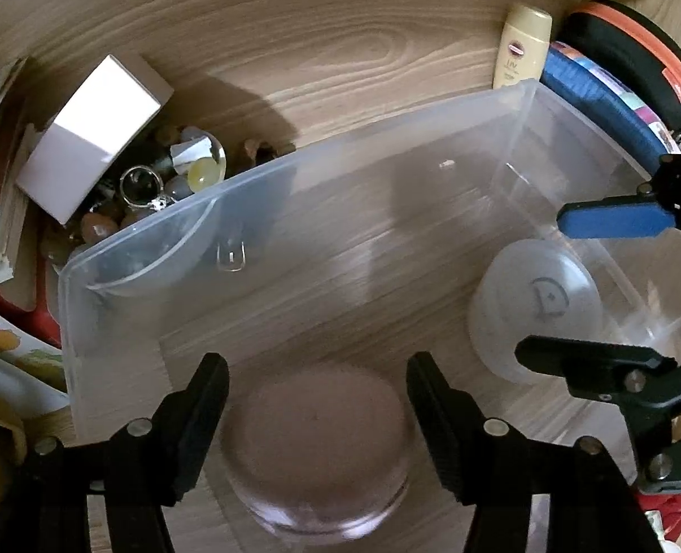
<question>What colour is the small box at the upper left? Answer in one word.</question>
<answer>White</answer>
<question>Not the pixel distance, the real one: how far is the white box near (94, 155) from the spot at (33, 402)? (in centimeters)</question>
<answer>13.9 cm.</answer>
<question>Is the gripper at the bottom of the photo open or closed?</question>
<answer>It is open</answer>
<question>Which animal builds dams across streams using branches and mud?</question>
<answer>Beavers build dams across streams using branches and mud.</answer>
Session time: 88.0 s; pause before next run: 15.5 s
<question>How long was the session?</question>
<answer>The session lasted 88.0 seconds.</answer>
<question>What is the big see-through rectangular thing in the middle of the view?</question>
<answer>A clear plastic bin</answer>
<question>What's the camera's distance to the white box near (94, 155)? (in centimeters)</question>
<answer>10.8 cm.</answer>
